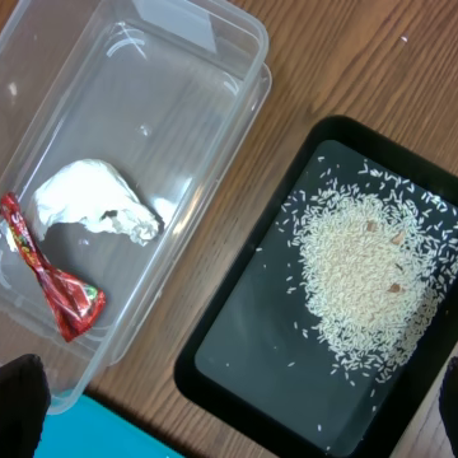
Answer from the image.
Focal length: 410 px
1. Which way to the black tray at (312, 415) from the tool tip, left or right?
right
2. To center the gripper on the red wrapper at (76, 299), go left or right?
left
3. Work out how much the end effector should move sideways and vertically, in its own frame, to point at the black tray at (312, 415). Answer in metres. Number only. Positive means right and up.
0.062, -0.238
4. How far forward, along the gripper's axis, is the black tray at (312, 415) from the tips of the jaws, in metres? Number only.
0.197
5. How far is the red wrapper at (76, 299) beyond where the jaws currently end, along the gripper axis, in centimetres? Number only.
24.1
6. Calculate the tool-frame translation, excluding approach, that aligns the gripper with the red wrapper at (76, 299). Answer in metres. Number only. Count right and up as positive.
-0.152, -0.144
